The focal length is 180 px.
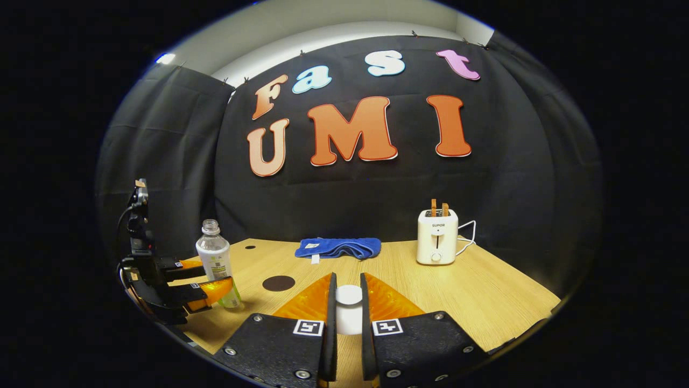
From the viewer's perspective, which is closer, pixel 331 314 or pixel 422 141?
pixel 331 314

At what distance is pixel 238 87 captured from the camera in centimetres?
89.8

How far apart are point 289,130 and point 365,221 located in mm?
591

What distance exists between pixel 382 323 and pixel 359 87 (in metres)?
0.839

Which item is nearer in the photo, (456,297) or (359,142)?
(456,297)

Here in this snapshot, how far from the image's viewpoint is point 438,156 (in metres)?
0.550

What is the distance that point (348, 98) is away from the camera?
63.6cm

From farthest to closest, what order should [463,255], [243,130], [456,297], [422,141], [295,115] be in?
1. [243,130]
2. [295,115]
3. [422,141]
4. [463,255]
5. [456,297]

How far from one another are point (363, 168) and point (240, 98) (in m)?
1.121

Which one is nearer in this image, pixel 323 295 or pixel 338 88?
pixel 323 295

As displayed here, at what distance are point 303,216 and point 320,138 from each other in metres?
0.396

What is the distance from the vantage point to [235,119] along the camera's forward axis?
0.874m

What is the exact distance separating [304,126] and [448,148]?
617 mm

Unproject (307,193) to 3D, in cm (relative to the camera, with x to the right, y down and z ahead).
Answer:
(-16.9, -2.6, 73.6)

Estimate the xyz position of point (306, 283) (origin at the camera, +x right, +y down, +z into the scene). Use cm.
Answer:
(-11.1, 26.7, 41.5)

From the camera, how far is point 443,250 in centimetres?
40.1

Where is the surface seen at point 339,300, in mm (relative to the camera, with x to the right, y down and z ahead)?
(-5, 88, 109)

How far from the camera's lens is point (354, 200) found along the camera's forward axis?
68.5cm

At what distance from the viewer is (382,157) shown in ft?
2.042

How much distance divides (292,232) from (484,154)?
921 mm

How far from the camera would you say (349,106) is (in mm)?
639

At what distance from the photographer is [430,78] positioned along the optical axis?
1.638ft

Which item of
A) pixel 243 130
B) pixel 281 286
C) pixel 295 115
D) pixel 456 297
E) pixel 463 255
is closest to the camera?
pixel 456 297
